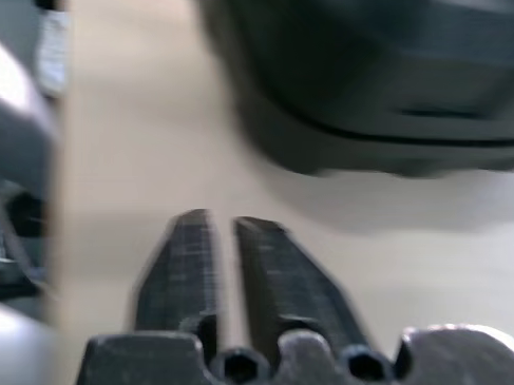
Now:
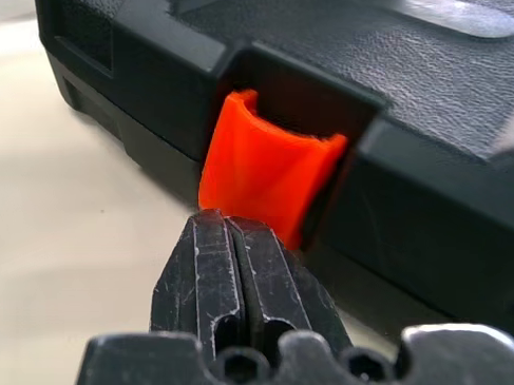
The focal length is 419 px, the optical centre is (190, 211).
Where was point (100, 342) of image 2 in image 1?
on the gripper
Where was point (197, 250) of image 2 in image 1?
on the gripper
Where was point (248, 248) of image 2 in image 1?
on the gripper
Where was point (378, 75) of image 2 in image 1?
out of view
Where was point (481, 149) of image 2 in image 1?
out of view
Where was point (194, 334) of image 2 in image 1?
on the gripper
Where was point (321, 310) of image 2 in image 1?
on the gripper
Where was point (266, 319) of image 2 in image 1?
on the gripper
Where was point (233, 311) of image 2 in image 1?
on the gripper
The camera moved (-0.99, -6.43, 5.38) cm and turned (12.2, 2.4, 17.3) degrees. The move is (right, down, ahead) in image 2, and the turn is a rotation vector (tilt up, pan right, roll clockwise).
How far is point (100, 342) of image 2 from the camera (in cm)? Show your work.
Same point in image 1: it moves with the camera, so can't triangulate
Estimated depth ≈ 5.4 cm
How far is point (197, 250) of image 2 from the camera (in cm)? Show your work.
Same point in image 1: it moves with the camera, so can't triangulate
Estimated depth ≈ 7.5 cm
